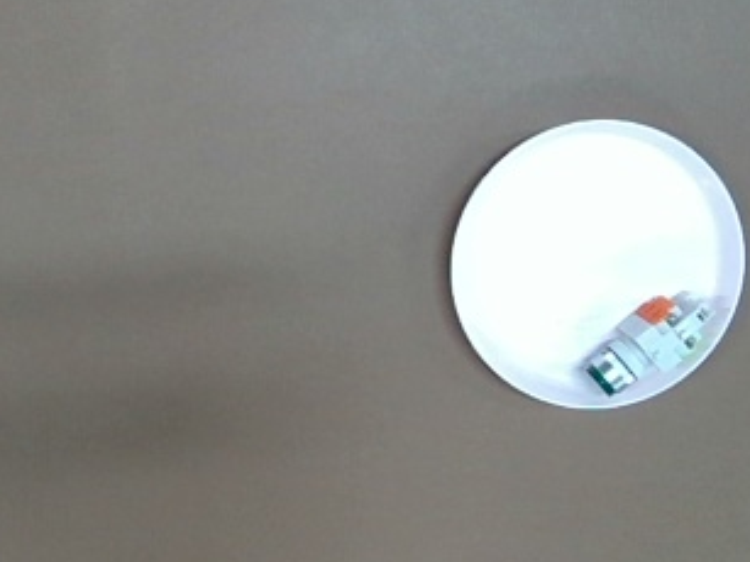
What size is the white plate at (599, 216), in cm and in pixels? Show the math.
True size ≈ 18.5 cm
Edges: (453, 263), (743, 263)
Size in pixels = 743 − 453 = 290 px
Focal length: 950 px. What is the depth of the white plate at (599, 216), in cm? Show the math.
Depth = focal length × true size ÷ size in pixels = 950 × 18.5 ÷ 290 = 60.6 cm
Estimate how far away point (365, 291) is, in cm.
61.9
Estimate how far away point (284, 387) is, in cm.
62.9
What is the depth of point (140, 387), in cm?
63.1
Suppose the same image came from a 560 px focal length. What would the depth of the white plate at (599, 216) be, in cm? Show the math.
Depth = focal length × true size ÷ size in pixels = 560 × 18.5 ÷ 290 = 35.7 cm
